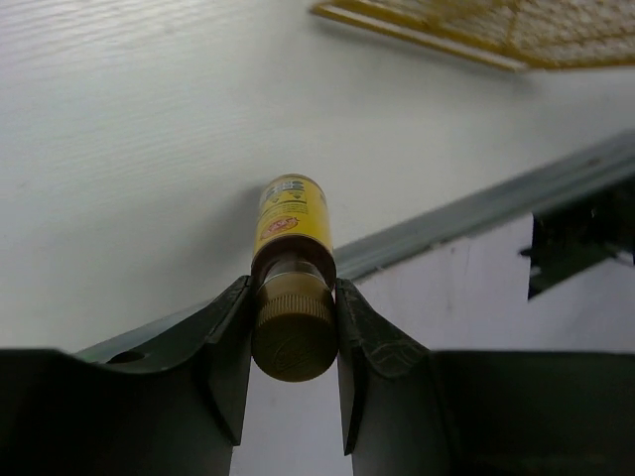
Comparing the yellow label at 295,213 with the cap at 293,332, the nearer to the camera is the cap.
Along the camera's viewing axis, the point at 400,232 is 0.384 m out.
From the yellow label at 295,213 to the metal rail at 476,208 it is 0.289 m.
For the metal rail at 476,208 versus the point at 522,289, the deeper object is the point at 522,289.
